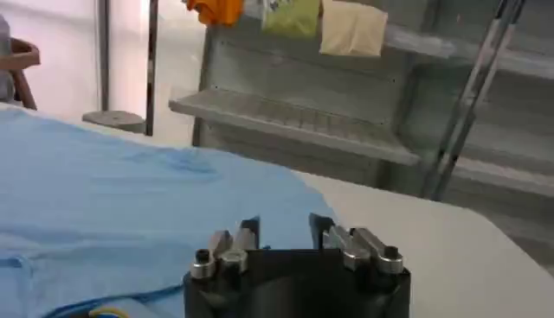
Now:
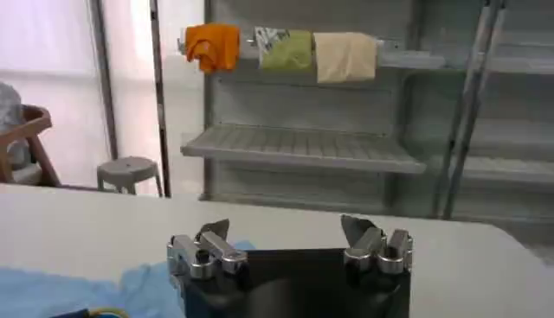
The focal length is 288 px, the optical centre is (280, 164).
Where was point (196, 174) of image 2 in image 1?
[183, 139]
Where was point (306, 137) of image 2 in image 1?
[301, 114]
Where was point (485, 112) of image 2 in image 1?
[486, 116]
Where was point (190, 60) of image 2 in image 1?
[189, 10]
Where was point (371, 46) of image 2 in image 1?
[381, 21]
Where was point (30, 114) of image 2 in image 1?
[19, 47]
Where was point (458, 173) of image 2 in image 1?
[448, 170]
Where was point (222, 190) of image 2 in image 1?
hidden
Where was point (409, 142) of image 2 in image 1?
[405, 134]
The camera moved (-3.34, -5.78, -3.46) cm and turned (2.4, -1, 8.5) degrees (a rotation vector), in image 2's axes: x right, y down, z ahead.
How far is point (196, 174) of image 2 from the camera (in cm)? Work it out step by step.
Same point in image 1: (183, 139)
Lens distortion: small
Corrected for the turn = (183, 139) rotated by (-2.4, 1, -8.5) degrees = (187, 165)
Parallax in x = 187 - 196 = -9 px, too small to triangulate
Depth ~ 151.1 cm
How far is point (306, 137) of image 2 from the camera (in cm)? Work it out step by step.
Same point in image 1: (301, 114)
Lens distortion: small
Corrected for the turn = (301, 114) rotated by (-2.4, 1, -8.5) degrees = (299, 123)
Parallax in y = 123 - 137 = -14 px
Pixels from centre = 123 - 164 = -41 px
Depth = (focal length * move down - pixels from centre * move ahead) / parallax = (288 * (-5.78) - (-41) * (-3.46)) / (-14) = (-1664.64 - 141.86) / (-14) = -1806.5 / (-14) = 129.0 cm
